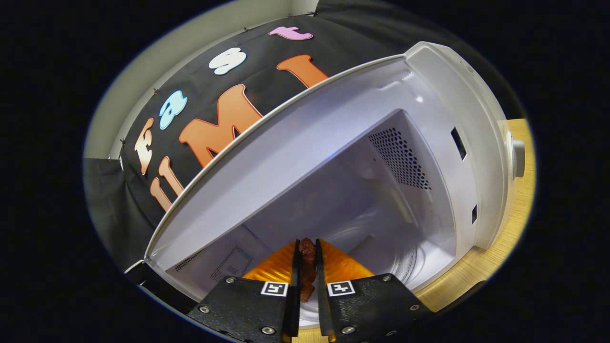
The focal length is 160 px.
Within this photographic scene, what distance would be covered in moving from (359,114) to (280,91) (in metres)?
0.544

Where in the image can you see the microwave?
(362, 157)

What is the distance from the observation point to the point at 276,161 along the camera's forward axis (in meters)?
0.060

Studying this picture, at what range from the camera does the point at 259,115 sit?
0.486 metres

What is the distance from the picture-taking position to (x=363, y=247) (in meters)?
0.209

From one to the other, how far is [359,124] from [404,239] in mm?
199

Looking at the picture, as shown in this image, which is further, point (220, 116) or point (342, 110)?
point (220, 116)

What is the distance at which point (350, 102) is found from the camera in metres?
0.059

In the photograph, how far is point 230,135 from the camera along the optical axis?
491 millimetres

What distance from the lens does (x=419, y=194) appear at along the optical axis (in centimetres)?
10.5

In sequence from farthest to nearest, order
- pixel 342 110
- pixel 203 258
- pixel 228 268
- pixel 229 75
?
pixel 229 75 > pixel 228 268 > pixel 203 258 > pixel 342 110

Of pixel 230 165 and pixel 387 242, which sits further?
pixel 387 242

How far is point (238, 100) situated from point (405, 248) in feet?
2.219

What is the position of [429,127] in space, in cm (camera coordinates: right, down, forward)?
(7.0, -3.1, 6.1)

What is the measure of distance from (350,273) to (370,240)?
0.538 feet

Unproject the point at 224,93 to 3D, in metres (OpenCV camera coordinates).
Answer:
(-0.339, -0.386, 0.472)

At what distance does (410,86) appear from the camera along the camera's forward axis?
0.056 meters

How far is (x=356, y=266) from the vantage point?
0.271ft
